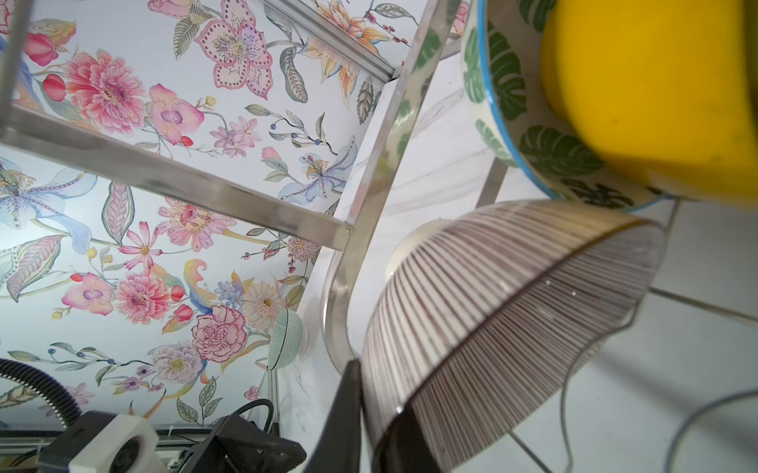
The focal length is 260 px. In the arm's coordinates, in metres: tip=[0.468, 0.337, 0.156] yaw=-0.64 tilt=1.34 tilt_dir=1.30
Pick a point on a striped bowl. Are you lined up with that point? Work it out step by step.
Striped bowl: at (530, 276)
Going straight down, the gripper lands at: (569, 402)
Gap right in the picture ≈ 0.066 m (measured in the arm's xy plane; from this camera angle, the point appears left of the landing spot)
Gap up in the picture ≈ 0.007 m
Picture right, in the arm's axes = (cos(yaw), sin(yaw)) = (cos(-0.64), sin(-0.64)) = (0.802, -0.597)
Picture up, in the arm's axes = (-sin(yaw), cos(yaw)) = (0.597, 0.802)
Move = gap right × picture right + gap up × picture up = 0.066 × (0.802, -0.597) + 0.007 × (0.597, 0.802) = (0.057, -0.034) m
Goal = tip + move = (0.468, 0.337) + (0.057, -0.034) = (0.525, 0.303) m
Length of the move = √(0.057² + (-0.034)²) = 0.066 m
Lined up (within 0.02 m)? 0.066 ≥ 0.02, so no
